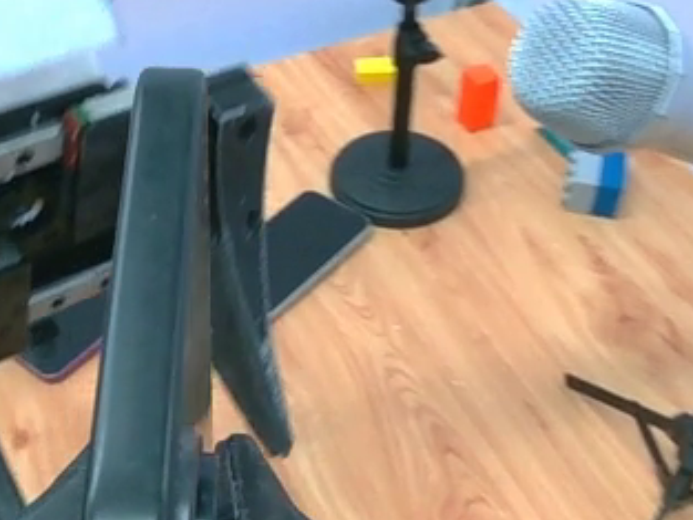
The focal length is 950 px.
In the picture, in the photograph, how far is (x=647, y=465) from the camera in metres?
0.631

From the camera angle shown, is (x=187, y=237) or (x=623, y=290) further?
(x=623, y=290)

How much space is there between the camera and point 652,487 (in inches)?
24.41

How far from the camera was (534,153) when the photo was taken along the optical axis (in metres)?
0.860

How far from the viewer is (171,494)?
88 mm

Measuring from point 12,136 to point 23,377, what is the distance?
0.442 metres

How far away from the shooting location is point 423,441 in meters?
0.637

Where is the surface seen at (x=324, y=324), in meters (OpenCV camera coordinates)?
(-0.019, 0.048, 0.708)

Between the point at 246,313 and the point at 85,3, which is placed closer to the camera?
the point at 85,3

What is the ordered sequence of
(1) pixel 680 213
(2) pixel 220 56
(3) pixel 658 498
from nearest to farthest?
(3) pixel 658 498
(1) pixel 680 213
(2) pixel 220 56

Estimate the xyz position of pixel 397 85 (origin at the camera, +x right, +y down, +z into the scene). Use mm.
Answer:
(35, -133, 750)

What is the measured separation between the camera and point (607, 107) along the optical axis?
0.309 metres

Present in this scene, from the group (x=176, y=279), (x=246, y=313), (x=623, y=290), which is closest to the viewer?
(x=176, y=279)

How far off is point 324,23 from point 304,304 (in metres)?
0.410

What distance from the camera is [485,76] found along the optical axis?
855 mm

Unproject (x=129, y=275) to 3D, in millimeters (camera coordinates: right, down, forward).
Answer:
(-24, 2, 100)

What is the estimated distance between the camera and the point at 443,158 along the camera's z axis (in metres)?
0.824

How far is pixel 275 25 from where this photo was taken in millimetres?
994

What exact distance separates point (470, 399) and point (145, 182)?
0.577 meters

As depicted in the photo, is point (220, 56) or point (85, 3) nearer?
point (85, 3)

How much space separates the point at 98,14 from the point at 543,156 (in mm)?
677

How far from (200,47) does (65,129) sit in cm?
72.9

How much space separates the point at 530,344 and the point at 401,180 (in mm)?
183
